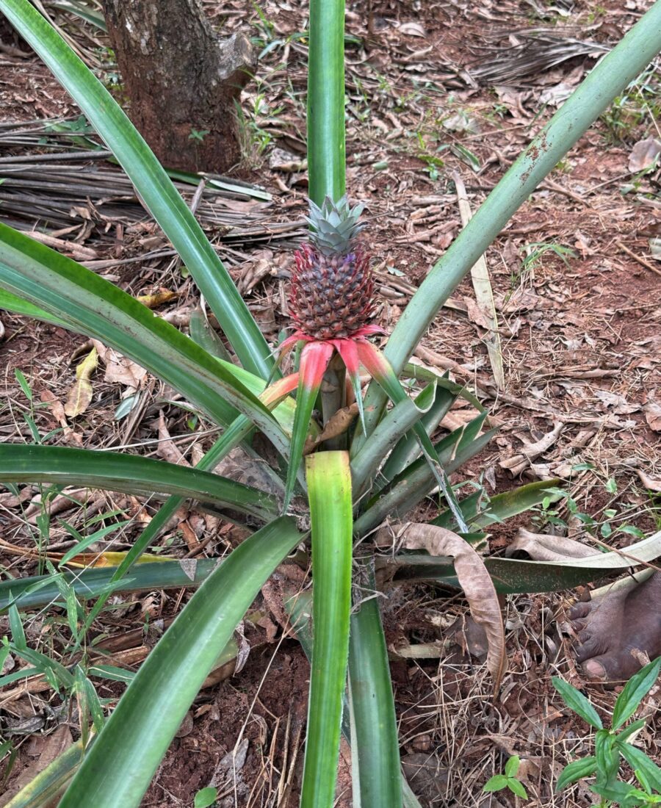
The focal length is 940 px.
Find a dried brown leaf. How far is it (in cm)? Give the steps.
Location: (468, 584)
Edges: (430, 524), (506, 667)
Apparent span = √((506 − 430)² + (667 − 524)²) = 162 px
True span ≈ 14.5 cm
Distance from the camera = focal length × true span ÷ apparent span = 940 × 14.5 ÷ 162 = 84.1 cm
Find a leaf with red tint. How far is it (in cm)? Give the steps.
Location: (305, 406)
Edges: (283, 511), (319, 341)
Apparent span = √((319 − 283)² + (511 − 341)²) = 174 px
True span ≈ 15.6 cm
Distance from the camera = focal length × true span ÷ apparent span = 940 × 15.6 ÷ 174 = 84.3 cm
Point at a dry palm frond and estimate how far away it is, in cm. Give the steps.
Location: (535, 56)
Edges: (470, 73), (607, 45)
Apparent span = √((607 − 470)² + (73 − 45)²) = 140 px
True span ≈ 31.6 cm
Distance from the camera = focal length × true span ÷ apparent span = 940 × 31.6 ÷ 140 = 212.2 cm
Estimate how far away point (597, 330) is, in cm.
143.8
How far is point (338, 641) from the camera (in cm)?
74.8
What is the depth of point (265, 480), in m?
1.006
